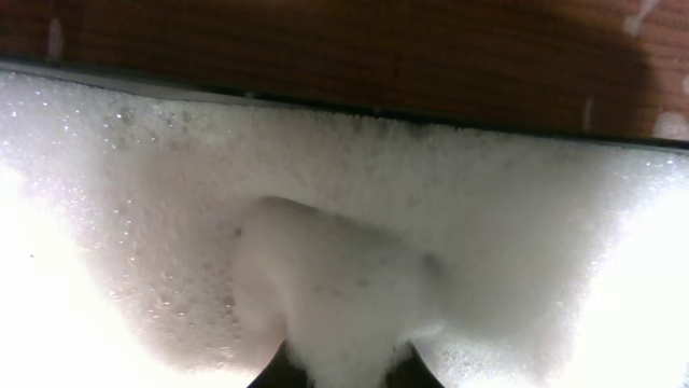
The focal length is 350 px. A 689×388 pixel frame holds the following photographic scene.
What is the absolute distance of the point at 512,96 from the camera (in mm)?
91

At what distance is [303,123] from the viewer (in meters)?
0.086

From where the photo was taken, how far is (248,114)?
0.085 metres

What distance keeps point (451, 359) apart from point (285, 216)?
0.218ft

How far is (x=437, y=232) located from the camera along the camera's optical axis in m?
0.096

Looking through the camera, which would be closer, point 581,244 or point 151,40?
point 151,40

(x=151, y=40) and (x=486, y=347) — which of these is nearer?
(x=151, y=40)

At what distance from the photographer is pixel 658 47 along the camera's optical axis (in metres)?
0.093

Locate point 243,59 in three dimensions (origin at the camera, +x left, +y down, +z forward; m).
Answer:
(0.023, -0.031, 0.079)

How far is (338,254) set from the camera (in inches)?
3.48

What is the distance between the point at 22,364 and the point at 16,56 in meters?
0.082

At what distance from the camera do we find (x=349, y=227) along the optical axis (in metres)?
0.091

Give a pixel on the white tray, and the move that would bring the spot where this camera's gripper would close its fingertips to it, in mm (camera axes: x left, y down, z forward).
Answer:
(98, 162), offset (59, -42, -11)

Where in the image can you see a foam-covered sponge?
[339,291]

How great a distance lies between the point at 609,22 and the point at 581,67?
13mm

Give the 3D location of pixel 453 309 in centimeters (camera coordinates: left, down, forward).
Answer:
(-3.1, 3.4, 10.2)

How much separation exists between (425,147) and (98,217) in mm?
85

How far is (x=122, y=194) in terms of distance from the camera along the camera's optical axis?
86mm
